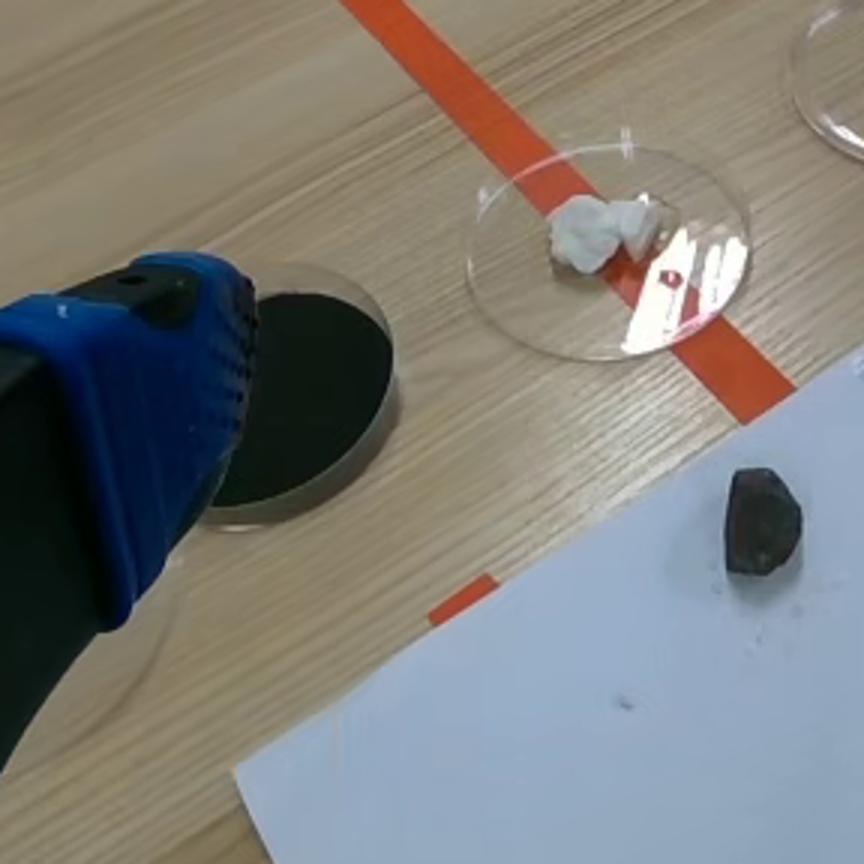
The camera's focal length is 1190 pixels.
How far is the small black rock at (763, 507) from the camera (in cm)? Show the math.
Physical size: about 2.6 cm
Opposite edges: (763, 469), (763, 574)
Size in pixels = 574 - 469 = 105 px
Distance = focal length * physical size / size in pixels = 1190 * 2.6 / 105 = 29.5 cm
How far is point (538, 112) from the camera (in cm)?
42.4
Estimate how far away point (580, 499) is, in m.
0.33
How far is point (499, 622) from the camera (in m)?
0.31
